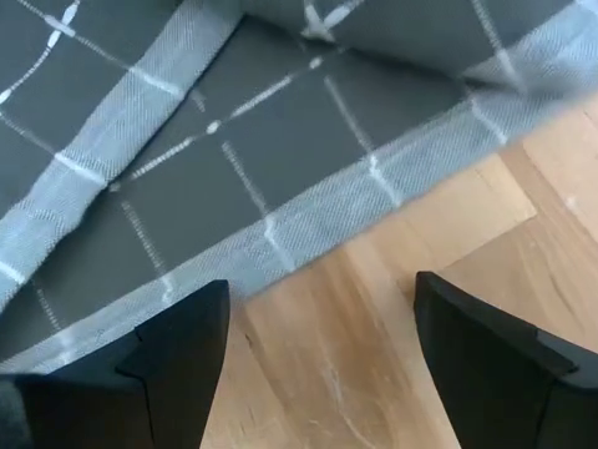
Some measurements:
What depth does the camera see the point at (x=480, y=294) at, in centimetres? Answer in a sentence.
The point at (x=480, y=294) is at a depth of 10.5 cm.
7.1 cm: is the point at (x=312, y=423) farther than that from the camera?
yes
Depth reading at the point at (x=341, y=62), in centimetres? Answer in a sentence.
The z-distance from the camera to the point at (x=341, y=62) is 12.0 cm.
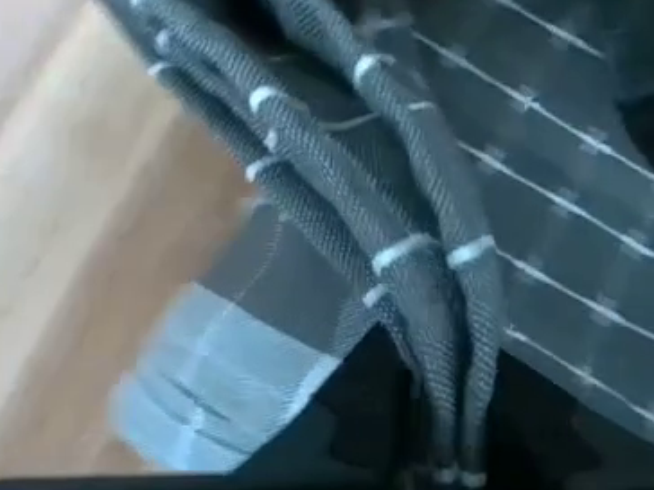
What depth does the camera see the point at (x=128, y=232) at, in centimetres? Answer in a sentence.
The point at (x=128, y=232) is at a depth of 22.4 cm.
50 cm: is the point at (x=47, y=388) farther than that from the camera?
no
Depth reading at the point at (x=26, y=374), in centimetres? Answer in a sentence.
The z-distance from the camera to the point at (x=26, y=374) is 21.2 cm.
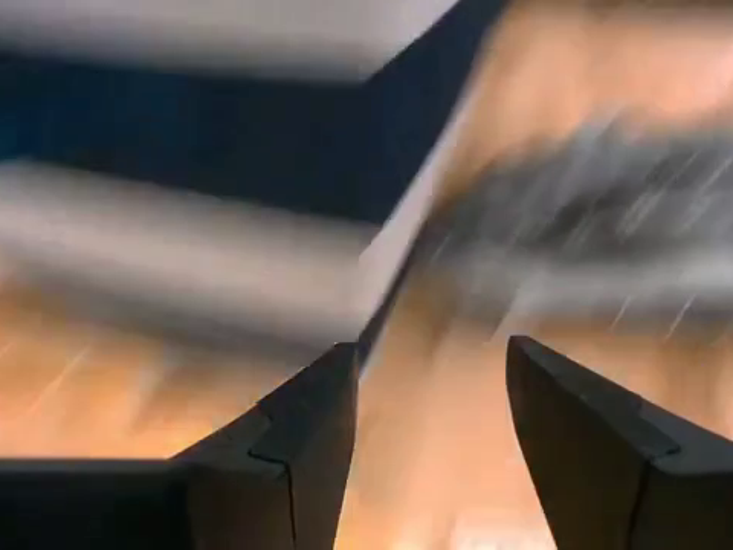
What depth does the camera see the point at (x=622, y=228) at, in centimetres? Answer in a sentence.
The point at (x=622, y=228) is at a depth of 34.5 cm.
20 cm: is the point at (x=483, y=407) farther than that from the camera?
yes
Depth reading at the point at (x=605, y=64), in centimetres? Answer in a sentence.
The z-distance from the camera to the point at (x=605, y=64) is 48.0 cm.
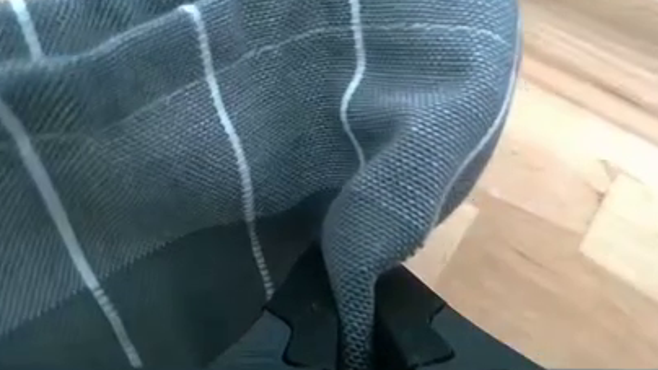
What depth does the camera see the point at (x=175, y=194) at, in centimetres? Answer in a sentence.
The point at (x=175, y=194) is at a depth of 11.7 cm.
20 cm: is the point at (x=48, y=343) farther than that from the camera?
no
Depth reading at the point at (x=618, y=279), in centimetres? Answer in a sentence.
The z-distance from the camera to the point at (x=618, y=279) is 17.7 cm.
